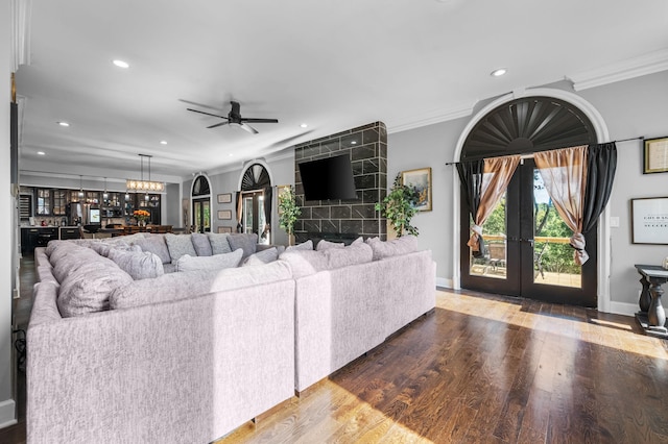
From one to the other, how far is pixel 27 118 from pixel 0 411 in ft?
18.0

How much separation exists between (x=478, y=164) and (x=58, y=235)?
462 inches

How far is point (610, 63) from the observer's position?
3293 mm

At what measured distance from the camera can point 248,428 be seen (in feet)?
5.18

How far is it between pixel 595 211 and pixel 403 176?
260 cm

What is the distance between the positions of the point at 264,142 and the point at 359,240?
4.54m

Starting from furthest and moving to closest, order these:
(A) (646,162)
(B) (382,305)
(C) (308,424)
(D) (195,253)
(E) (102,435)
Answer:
(D) (195,253) → (A) (646,162) → (B) (382,305) → (C) (308,424) → (E) (102,435)

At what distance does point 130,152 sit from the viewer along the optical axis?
7379 mm

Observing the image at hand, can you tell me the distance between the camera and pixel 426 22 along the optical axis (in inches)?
103

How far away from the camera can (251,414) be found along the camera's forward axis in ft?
5.12

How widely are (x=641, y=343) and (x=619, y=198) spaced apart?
163 centimetres

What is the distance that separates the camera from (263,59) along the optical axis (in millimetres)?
3195

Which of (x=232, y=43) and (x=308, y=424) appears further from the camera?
(x=232, y=43)

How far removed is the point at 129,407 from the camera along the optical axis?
3.86ft

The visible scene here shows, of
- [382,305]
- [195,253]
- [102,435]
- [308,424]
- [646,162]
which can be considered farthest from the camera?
[195,253]

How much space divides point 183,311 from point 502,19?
11.0ft

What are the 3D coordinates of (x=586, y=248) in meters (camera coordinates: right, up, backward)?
(3.10, -0.33, -3.58)

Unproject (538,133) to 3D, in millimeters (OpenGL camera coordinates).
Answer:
(2705, 1169, -3855)

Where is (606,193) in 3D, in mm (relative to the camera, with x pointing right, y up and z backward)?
(3172, 334, -3381)

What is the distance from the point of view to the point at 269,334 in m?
1.65

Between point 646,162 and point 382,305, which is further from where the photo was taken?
point 646,162

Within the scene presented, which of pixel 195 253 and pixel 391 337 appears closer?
pixel 391 337

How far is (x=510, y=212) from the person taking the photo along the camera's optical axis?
13.5 ft
